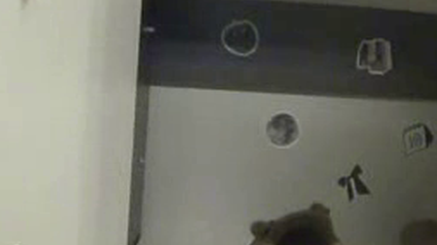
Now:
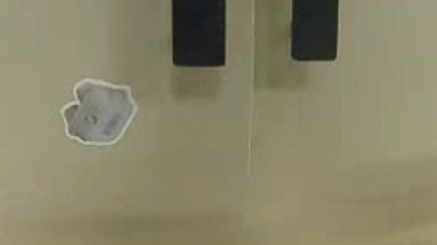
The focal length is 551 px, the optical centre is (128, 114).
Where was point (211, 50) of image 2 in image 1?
moved
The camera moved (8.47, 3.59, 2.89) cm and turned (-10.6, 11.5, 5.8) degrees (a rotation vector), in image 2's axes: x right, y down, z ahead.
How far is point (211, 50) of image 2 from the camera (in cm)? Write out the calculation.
Match in image 1: it moved, so can't triangulate
Depth by eye ≈ 31.4 cm
